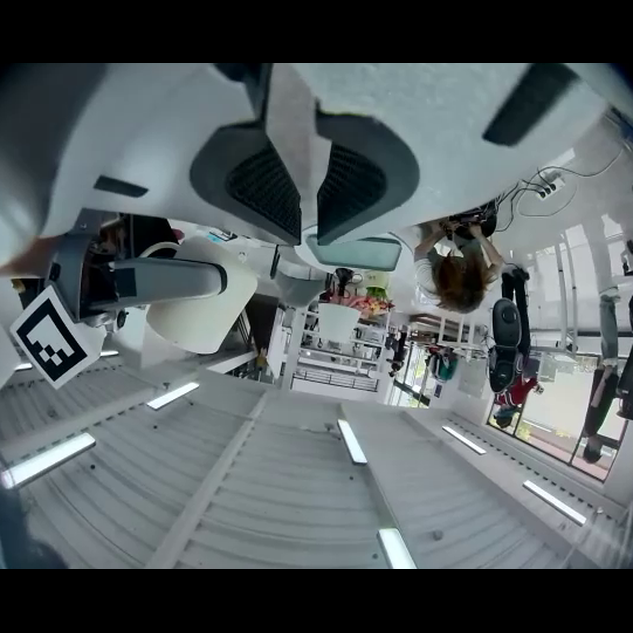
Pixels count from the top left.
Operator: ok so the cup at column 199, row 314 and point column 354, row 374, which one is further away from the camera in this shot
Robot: point column 354, row 374
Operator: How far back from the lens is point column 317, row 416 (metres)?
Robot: 3.7 meters
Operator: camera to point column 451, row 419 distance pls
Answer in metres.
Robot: 3.8 meters
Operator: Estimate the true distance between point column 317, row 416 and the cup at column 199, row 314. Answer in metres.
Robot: 4.2 meters
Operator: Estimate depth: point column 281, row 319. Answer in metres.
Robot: 6.0 meters
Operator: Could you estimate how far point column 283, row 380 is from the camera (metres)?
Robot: 4.2 meters
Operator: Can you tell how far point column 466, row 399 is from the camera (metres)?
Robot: 3.7 meters
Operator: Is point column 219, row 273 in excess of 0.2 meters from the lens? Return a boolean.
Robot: false
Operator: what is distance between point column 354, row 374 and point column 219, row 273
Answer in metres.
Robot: 4.3 meters
